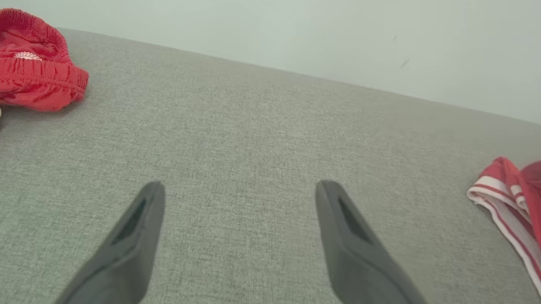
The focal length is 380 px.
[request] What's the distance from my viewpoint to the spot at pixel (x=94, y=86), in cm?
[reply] 31.4 centimetres
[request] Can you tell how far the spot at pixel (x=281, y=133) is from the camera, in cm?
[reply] 30.9 centimetres
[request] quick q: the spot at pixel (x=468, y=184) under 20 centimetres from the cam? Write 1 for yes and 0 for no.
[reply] 0
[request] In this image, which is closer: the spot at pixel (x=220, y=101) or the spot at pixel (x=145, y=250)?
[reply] the spot at pixel (x=145, y=250)
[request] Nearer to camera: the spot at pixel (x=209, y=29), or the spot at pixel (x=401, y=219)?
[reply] the spot at pixel (x=401, y=219)
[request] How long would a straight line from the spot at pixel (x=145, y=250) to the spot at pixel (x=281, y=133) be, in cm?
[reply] 23.2 centimetres
